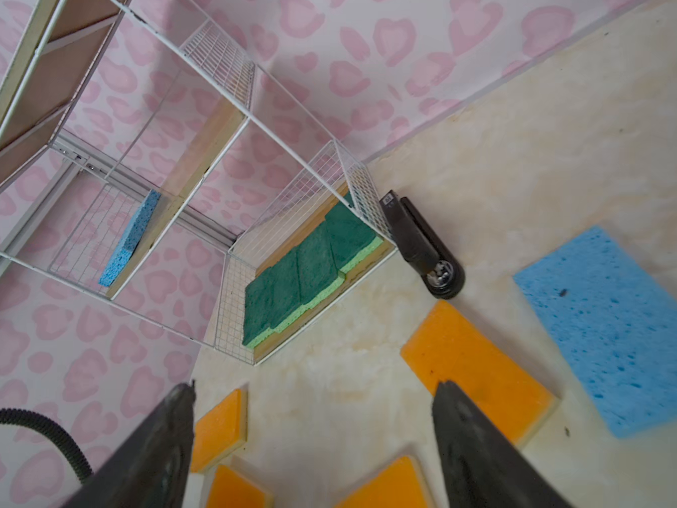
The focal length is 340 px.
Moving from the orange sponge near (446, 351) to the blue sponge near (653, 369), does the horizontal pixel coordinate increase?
yes
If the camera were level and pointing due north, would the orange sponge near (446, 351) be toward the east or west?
east
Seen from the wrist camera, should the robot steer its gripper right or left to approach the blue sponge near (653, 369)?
right
